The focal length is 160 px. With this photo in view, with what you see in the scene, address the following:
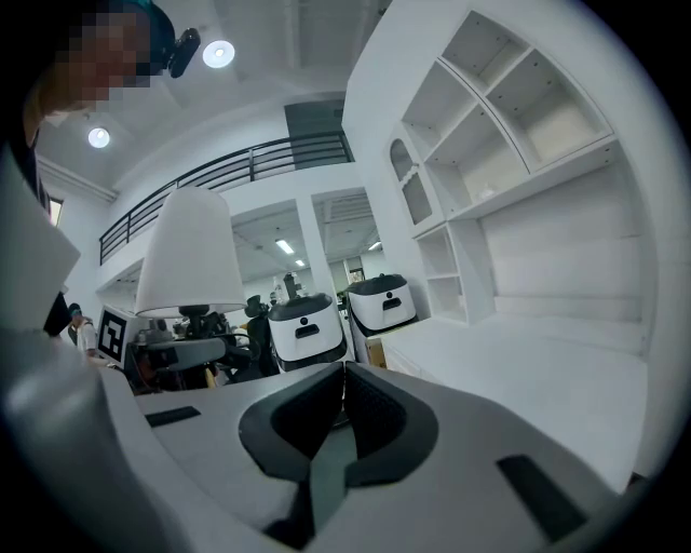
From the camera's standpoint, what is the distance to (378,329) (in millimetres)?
1256

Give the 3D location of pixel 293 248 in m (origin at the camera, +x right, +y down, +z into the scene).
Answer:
(-1.387, -0.805, 4.092)

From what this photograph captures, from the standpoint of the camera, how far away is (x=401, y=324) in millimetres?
1308

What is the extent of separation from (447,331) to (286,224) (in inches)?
122.98

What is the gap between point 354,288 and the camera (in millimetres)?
1430

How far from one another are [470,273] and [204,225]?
926 mm

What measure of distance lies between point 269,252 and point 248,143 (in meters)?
2.555

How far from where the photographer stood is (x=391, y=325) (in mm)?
1267

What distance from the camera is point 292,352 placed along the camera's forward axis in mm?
1058

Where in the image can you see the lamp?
[192, 254]

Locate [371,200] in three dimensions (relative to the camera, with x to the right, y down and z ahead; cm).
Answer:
(33.2, -104.5, 200.8)

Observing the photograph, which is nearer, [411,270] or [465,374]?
[465,374]

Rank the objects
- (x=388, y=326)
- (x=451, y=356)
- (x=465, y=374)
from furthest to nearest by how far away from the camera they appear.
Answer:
(x=388, y=326)
(x=451, y=356)
(x=465, y=374)

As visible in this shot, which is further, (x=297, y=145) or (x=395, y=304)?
(x=297, y=145)

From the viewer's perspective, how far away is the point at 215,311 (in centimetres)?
19.9

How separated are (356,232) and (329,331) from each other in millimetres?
3612

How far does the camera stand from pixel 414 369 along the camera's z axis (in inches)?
21.10

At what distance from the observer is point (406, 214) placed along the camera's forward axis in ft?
3.069
